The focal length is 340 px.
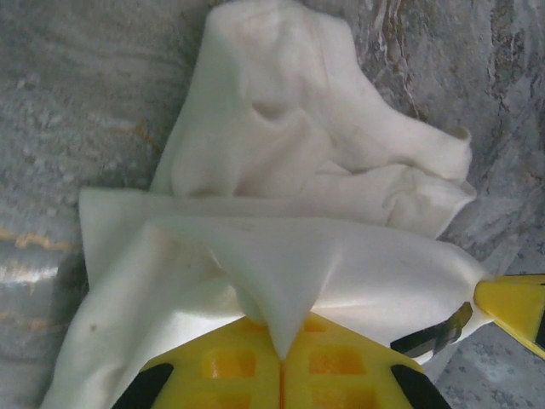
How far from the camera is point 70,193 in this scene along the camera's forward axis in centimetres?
11.5

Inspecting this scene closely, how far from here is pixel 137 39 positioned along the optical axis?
106 millimetres

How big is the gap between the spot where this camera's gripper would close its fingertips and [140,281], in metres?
0.060

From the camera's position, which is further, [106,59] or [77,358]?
[77,358]

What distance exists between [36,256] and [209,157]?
70 mm

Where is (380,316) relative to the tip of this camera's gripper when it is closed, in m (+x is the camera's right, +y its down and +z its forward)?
(0.045, 0.015, 0.056)

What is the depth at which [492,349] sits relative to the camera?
2.068ft

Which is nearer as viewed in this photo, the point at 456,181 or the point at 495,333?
the point at 456,181

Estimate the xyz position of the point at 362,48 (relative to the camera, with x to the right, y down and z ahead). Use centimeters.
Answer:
(4.2, -7.7, 16.4)

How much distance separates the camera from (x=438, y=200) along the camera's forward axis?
22.7 centimetres

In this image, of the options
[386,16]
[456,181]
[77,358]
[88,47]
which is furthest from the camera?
[456,181]

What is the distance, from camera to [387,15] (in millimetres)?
164

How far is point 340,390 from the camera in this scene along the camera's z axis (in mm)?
58

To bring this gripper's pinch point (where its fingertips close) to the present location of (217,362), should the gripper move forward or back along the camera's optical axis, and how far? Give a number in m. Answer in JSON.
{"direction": "back", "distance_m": 0.022}

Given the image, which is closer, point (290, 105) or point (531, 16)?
point (290, 105)

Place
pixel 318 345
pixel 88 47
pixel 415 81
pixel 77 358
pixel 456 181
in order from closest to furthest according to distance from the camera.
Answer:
pixel 318 345, pixel 88 47, pixel 77 358, pixel 415 81, pixel 456 181

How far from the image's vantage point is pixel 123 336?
127mm

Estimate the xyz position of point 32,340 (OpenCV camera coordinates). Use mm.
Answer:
(-96, 53, 130)

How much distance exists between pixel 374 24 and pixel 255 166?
9.2 centimetres

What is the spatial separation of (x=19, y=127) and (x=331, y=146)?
5.02 inches

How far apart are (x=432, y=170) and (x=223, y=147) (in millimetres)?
152

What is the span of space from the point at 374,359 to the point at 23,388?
0.490 ft

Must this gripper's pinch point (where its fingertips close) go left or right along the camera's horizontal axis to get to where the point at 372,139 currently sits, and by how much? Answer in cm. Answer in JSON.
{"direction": "right", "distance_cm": 5.3}

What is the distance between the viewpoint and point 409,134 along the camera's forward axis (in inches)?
7.88

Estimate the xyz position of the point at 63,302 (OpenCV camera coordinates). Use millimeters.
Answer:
(-84, 39, 131)

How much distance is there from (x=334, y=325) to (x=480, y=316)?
0.198 metres

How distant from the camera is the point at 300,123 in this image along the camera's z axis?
0.148 meters
